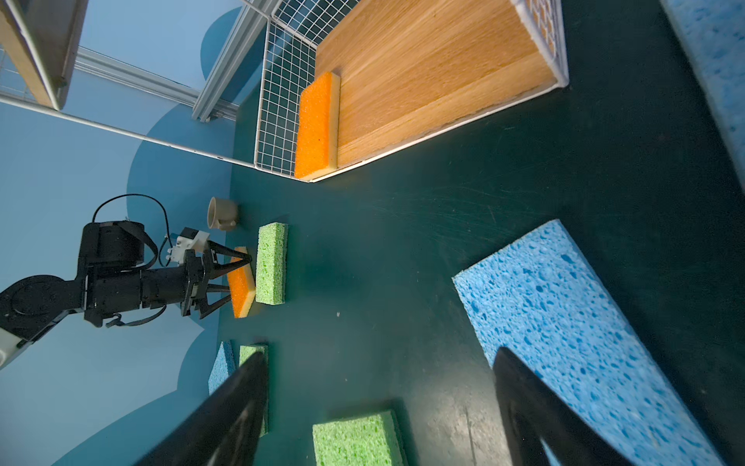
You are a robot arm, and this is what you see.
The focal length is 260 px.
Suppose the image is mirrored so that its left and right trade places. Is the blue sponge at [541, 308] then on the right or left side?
Left.
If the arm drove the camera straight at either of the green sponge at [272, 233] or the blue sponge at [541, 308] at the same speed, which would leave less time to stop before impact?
The blue sponge.
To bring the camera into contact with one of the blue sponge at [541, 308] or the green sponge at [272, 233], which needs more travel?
The green sponge.
